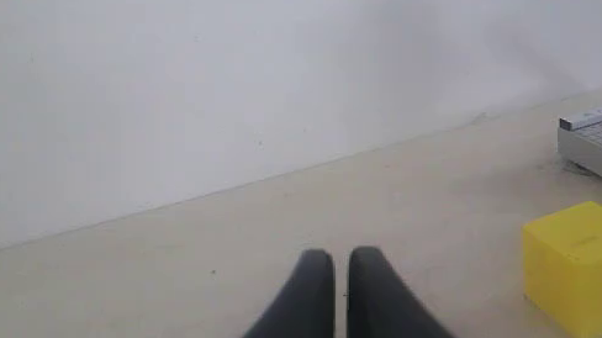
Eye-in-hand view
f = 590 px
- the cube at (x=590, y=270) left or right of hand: right
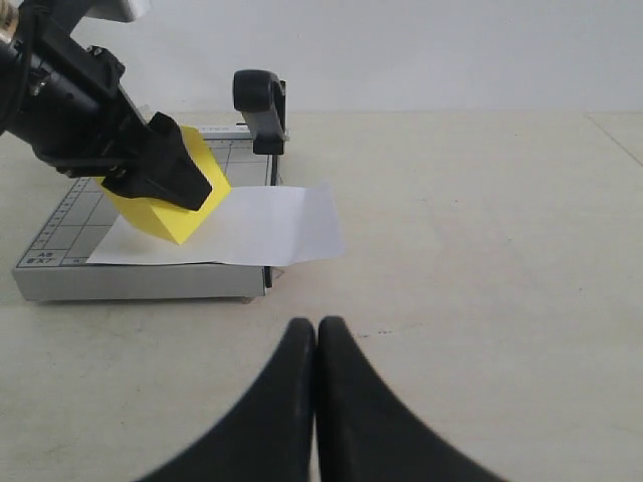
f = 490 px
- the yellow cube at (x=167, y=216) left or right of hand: left
